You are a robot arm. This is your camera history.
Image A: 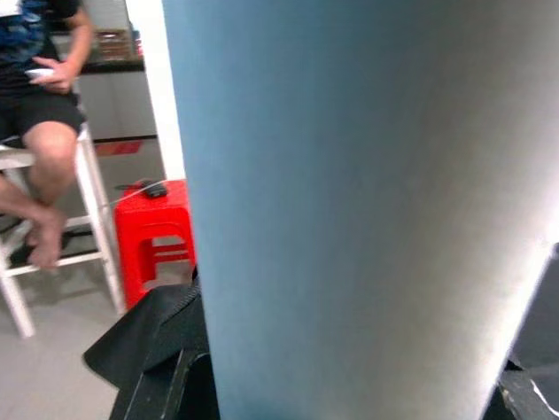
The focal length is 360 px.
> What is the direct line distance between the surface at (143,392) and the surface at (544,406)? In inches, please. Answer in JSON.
{"value_in": 2.7}
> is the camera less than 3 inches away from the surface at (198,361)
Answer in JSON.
{"value": true}
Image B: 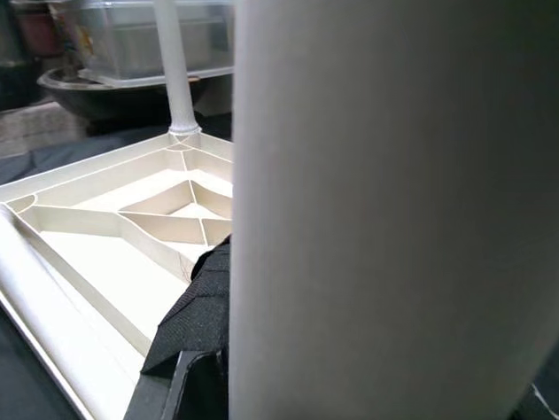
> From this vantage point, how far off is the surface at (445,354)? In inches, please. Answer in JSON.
{"value_in": 2.1}
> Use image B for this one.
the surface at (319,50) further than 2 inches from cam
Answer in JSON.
{"value": false}
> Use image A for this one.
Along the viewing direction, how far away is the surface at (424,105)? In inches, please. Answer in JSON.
{"value_in": 1.5}
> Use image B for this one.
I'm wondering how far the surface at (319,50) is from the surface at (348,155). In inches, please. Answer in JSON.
{"value_in": 0.5}
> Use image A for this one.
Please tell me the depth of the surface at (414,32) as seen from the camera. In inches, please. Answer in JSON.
{"value_in": 1.4}
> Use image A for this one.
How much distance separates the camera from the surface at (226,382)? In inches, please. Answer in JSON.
{"value_in": 2.4}
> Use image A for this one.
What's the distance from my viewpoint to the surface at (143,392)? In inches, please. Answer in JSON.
{"value_in": 2.4}
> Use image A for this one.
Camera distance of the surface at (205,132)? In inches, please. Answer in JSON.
{"value_in": 1.8}
